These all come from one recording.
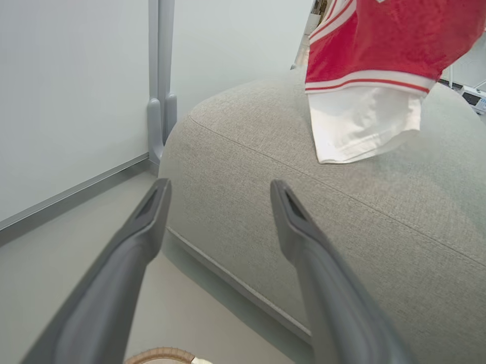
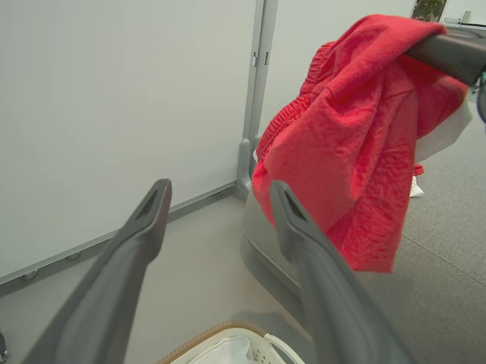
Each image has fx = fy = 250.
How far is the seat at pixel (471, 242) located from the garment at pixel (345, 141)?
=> 32.2cm.
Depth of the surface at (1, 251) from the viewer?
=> 45.5cm.
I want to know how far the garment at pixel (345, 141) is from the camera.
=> 17.9cm.
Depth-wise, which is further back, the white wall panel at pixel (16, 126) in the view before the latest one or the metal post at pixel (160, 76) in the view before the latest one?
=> The metal post.
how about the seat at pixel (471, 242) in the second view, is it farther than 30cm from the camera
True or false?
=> True.
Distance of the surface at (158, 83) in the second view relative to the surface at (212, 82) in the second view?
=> 15.5cm.
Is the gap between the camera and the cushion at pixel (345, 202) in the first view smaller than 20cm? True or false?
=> False.
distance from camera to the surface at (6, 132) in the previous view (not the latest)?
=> 36.3cm.
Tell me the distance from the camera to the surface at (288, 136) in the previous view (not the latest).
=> 34.4cm.
